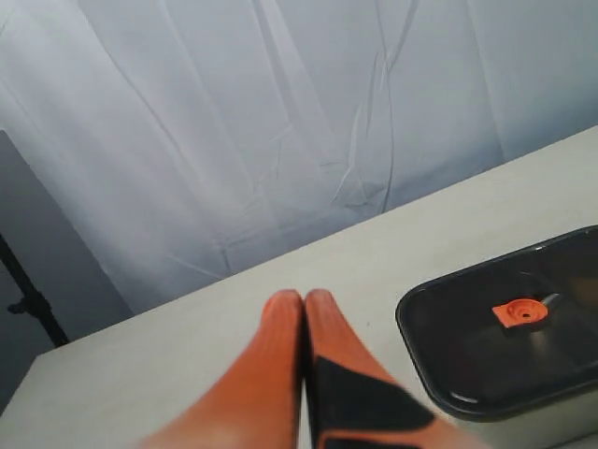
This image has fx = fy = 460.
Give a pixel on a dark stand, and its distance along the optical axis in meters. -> [28, 304], 0.773 meters
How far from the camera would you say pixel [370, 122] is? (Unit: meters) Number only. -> 0.741
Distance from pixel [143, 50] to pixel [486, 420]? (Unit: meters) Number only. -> 0.611
